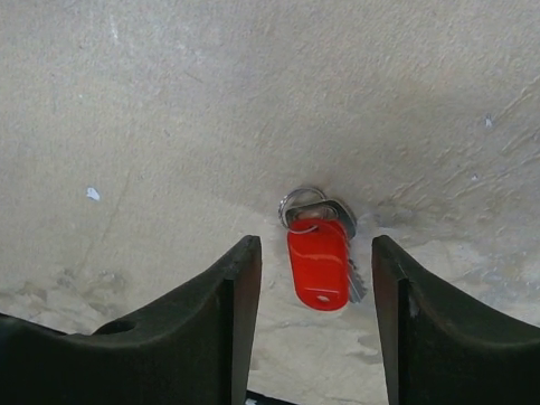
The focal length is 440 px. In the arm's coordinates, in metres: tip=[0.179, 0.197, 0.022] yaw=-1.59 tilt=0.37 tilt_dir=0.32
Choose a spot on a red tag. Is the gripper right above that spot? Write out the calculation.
Red tag: at (318, 251)
Spot straight below the gripper: (319, 228)
Error right in the picture ~ 0.000 m
Error up in the picture ~ -0.009 m
Picture right, in the arm's axes = (cos(yaw), sin(yaw)) = (cos(-1.59), sin(-1.59)) = (-0.019, -1.000)
Picture up, in the arm's axes = (-sin(yaw), cos(yaw)) = (1.000, -0.019)
Move = error right * picture right + error up * picture up = 0.000 * (-0.019, -1.000) + (-0.009) * (1.000, -0.019) = (-0.009, 0.000) m
Target = tip + move = (0.179, 0.197) + (-0.009, 0.000) = (0.170, 0.197) m
Length of the move = sqrt((-0.009)**2 + 0.000**2) = 0.009 m
Lined up (within 0.02 m)? 0.009 < 0.02, so yes
